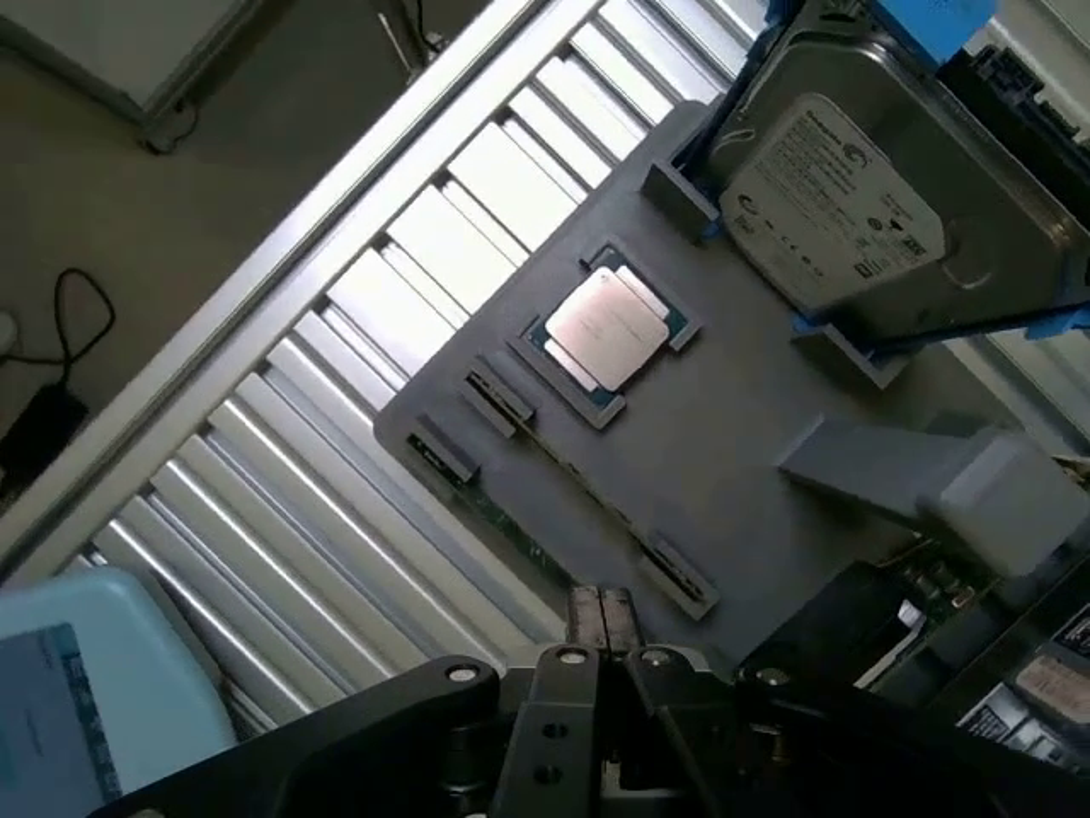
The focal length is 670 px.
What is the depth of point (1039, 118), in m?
0.146
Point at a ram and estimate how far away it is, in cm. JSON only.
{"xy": [579, 484], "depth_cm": 30.0}
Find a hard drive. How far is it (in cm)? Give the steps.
Location: (835, 188)
Edges: (756, 78), (1001, 324)
Span in pixels = sqrt((1001 - 756)**2 + (324 - 78)**2) = 347 px
Actual span ~ 9.9 cm
Depth = focal length * actual span / span in pixels = 670 * 9.9 / 347 = 19.1 cm
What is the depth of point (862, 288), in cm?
23.3
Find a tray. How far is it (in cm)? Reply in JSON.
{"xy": [734, 428], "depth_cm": 29.7}
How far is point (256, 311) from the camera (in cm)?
31.1
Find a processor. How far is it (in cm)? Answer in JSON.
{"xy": [607, 329], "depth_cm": 28.3}
